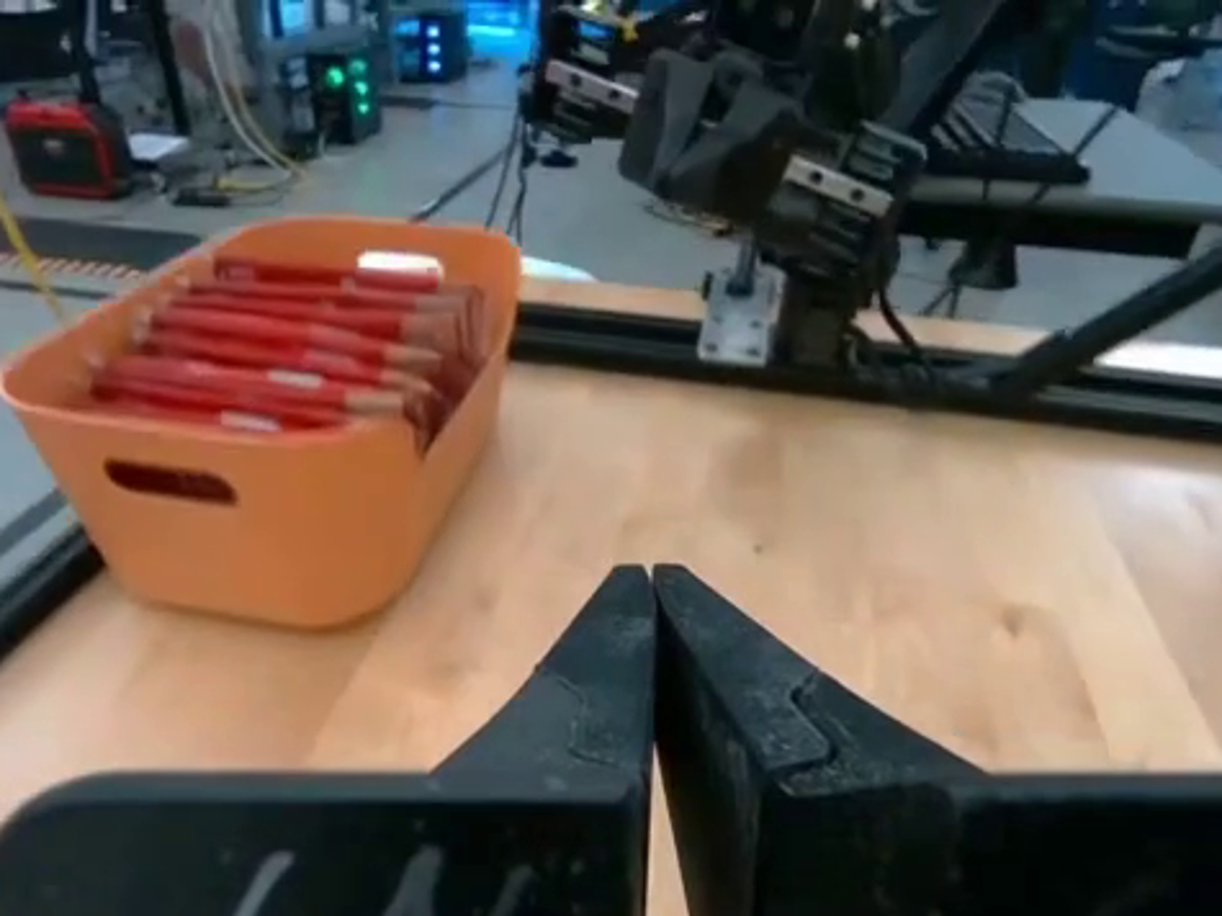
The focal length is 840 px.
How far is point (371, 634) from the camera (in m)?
0.399
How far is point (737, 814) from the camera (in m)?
0.068
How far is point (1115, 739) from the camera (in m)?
0.355
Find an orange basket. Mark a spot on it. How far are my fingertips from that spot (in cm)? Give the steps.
Where the fingertips would meet: at (655, 617), depth ≈ 11.0 cm
Orange basket: at (248, 526), depth ≈ 34.7 cm
Forward = object depth - fingertip depth = 34.7 - 11.0 = 23.7 cm
Right of the fingertips ≈ -14.8 cm
Down from the fingertips ≈ 0.4 cm
Straight-line distance = sqrt(forward^2 + right^2 + down^2) = sqrt(23.7^2 + (-14.8)^2 + 0.4^2) = 27.9 cm
